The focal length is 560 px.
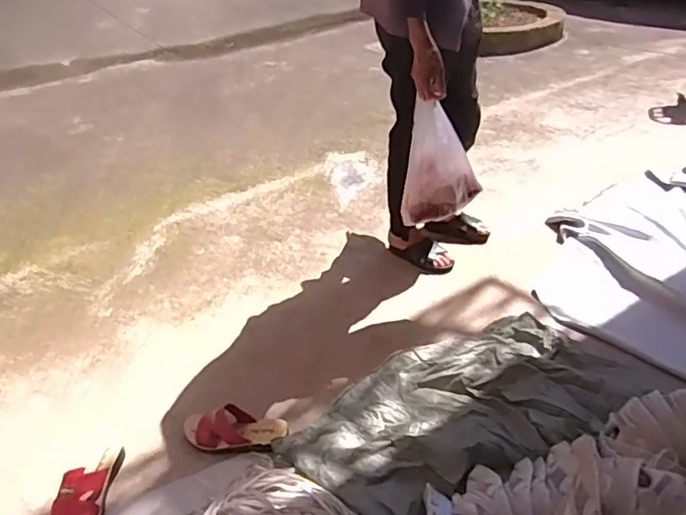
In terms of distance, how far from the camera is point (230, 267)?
1744 millimetres

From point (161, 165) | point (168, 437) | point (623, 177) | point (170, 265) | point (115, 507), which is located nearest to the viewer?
point (115, 507)

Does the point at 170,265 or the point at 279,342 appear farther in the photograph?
the point at 170,265

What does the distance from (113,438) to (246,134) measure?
6.020 ft

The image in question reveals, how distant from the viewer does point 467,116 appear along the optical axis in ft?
5.12

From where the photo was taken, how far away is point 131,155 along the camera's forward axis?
253.5 centimetres

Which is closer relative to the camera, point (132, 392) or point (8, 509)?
point (8, 509)

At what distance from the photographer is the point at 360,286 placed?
1.63m

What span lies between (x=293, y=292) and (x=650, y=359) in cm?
94.4

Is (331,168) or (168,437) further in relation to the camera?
(331,168)

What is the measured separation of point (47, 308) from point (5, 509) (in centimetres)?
66.2

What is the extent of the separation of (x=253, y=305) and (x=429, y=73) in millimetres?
788

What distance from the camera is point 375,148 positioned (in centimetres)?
253.5

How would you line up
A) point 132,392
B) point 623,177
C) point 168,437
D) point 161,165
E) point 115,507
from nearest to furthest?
point 115,507, point 168,437, point 132,392, point 623,177, point 161,165

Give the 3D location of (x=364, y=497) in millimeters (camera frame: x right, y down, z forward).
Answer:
(39, 440, 1018)

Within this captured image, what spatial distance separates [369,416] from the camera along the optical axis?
3.972 ft

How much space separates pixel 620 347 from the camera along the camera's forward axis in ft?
4.51

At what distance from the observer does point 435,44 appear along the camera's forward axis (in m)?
1.20

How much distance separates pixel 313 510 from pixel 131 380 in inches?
24.77

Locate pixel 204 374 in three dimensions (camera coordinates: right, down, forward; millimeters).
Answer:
(-334, 282, 1338)

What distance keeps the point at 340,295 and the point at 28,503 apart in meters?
0.88

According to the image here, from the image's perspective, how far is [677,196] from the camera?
6.717 ft

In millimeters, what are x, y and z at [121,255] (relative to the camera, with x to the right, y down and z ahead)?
(-721, -6, 1811)
